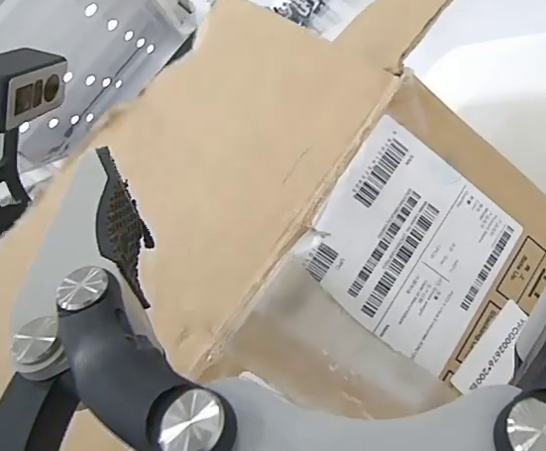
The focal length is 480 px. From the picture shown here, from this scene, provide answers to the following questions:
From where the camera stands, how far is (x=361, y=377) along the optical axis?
217 millimetres

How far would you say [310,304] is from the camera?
0.689 feet

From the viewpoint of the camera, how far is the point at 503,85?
0.446 metres

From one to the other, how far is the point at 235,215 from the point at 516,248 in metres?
0.132

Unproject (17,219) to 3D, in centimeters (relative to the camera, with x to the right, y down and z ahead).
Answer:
(-15.7, -0.6, 34.0)

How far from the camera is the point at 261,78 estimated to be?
0.820ft

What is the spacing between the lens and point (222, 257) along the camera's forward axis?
0.746 feet

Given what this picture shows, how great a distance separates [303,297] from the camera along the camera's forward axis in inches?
8.24

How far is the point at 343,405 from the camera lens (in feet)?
0.714

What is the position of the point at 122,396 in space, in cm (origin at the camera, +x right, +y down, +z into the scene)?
(-2.1, 2.4, 8.2)

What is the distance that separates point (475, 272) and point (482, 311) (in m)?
0.019

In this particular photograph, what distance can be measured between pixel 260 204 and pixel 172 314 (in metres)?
0.058

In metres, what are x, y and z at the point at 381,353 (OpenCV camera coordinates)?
(0.044, 0.055, 0.216)

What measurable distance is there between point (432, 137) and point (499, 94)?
0.301m

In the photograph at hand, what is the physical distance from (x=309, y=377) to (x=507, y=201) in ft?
0.373

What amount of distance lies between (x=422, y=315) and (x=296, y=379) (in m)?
0.057

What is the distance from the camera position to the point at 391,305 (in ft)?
0.700

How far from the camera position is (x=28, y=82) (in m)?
0.288
